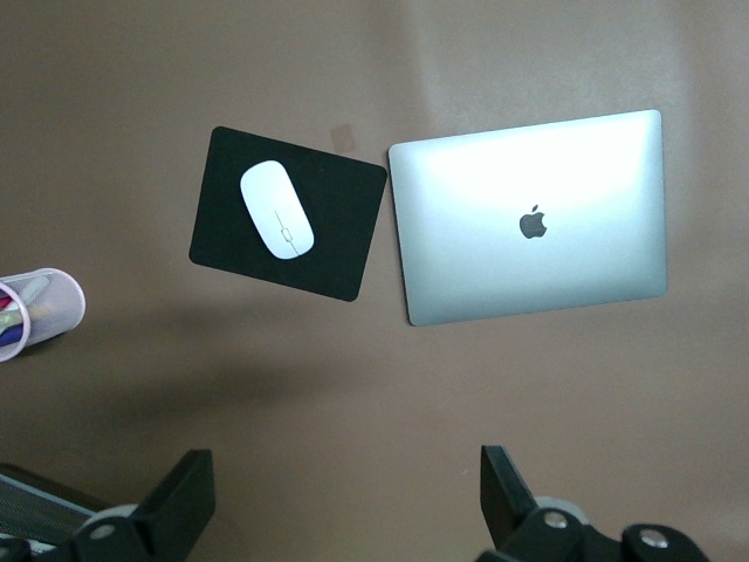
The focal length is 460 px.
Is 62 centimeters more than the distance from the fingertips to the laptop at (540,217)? Yes
